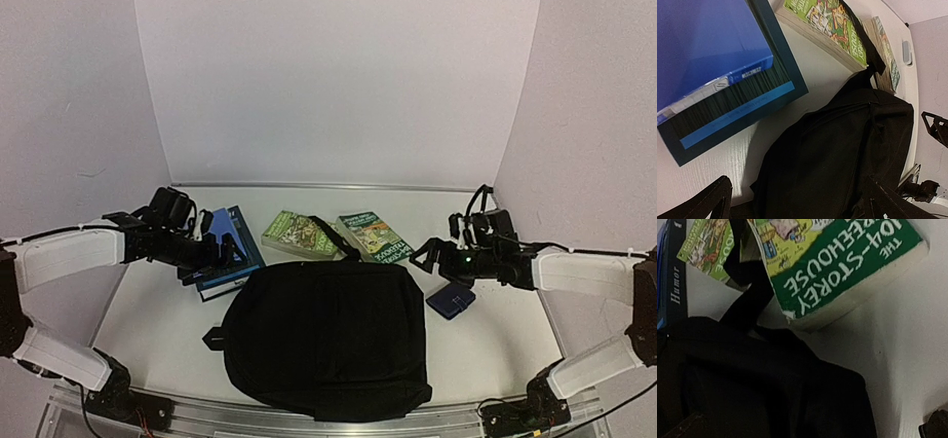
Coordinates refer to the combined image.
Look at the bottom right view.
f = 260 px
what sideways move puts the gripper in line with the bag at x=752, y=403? Left 5.6 cm.
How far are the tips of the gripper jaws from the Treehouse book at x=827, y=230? About 17.7 cm.
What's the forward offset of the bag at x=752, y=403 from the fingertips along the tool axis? About 6.8 cm.
